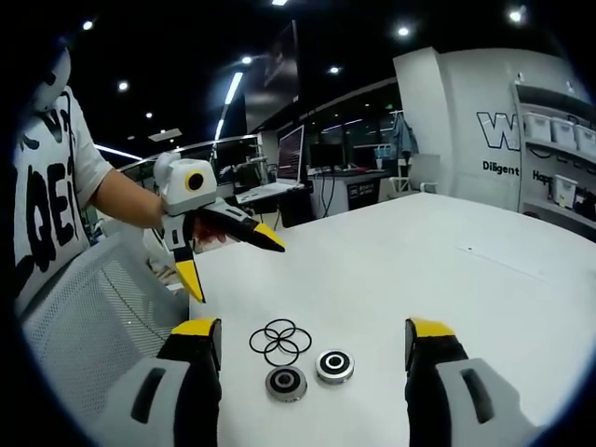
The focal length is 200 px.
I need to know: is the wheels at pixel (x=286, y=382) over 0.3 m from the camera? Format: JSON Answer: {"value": false}
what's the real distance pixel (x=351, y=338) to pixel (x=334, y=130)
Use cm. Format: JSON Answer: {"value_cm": 465.9}
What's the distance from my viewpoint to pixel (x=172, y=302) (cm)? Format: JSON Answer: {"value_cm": 27.6}
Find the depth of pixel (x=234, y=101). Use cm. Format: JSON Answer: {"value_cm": 325.3}
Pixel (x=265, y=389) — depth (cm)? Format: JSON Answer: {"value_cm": 15.9}
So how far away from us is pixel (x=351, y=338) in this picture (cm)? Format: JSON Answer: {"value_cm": 22.1}
